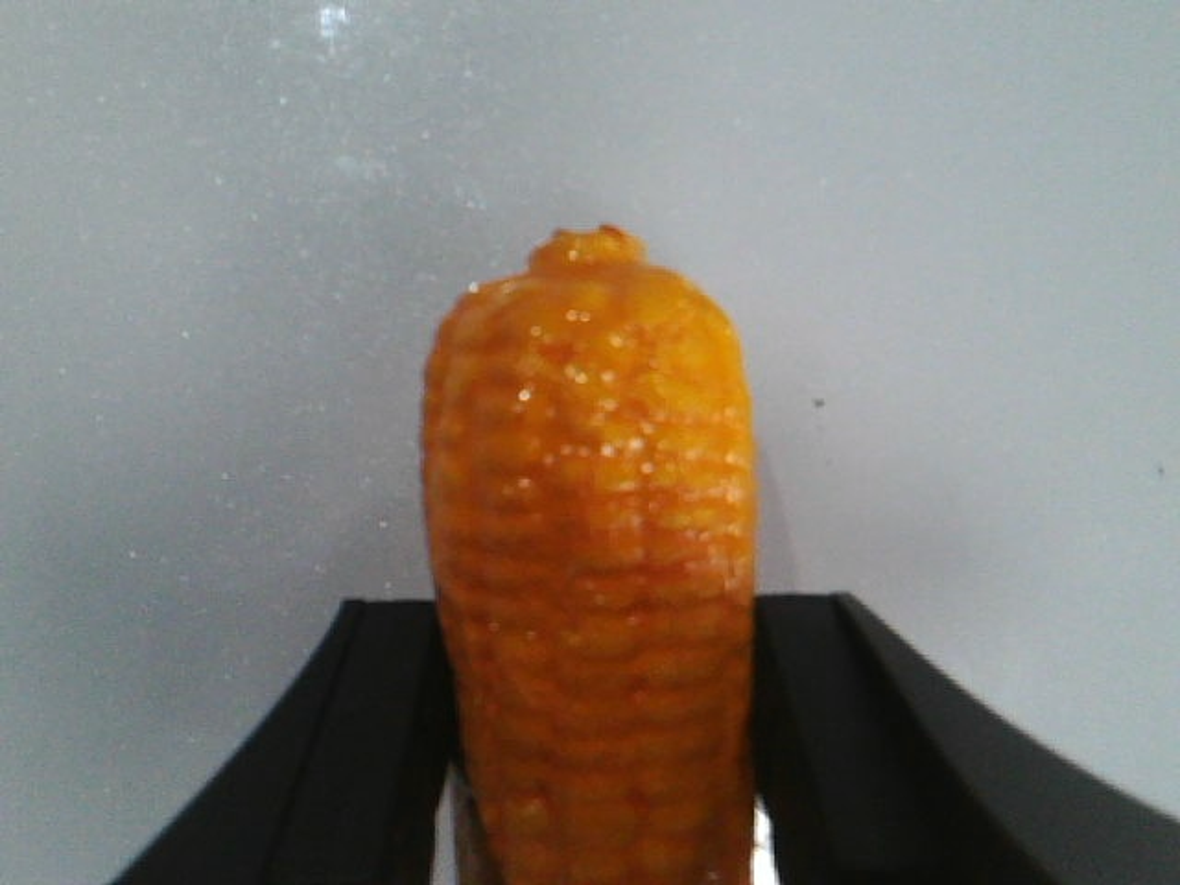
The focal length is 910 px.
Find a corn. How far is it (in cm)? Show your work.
Location: (587, 441)
Opposite edges: (430, 555), (753, 555)
Size in the image = 753 - 430 = 323 px
True size ≈ 3.6 cm
Distance = focal length * true size / size in the image = 910 * 3.6 / 323 = 10.1 cm
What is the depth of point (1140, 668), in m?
0.15
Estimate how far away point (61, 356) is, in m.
0.15
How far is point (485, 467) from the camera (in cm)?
9.6
